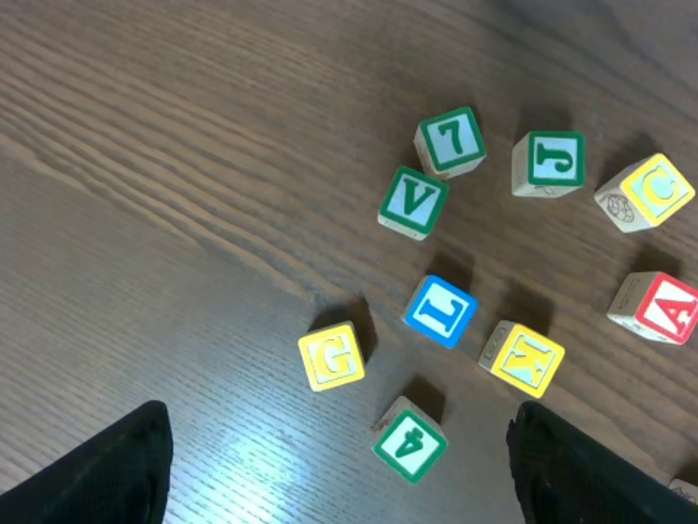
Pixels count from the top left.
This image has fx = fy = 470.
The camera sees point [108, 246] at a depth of 0.294 m.
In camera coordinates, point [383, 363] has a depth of 0.284 m.
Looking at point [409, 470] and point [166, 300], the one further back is point [166, 300].
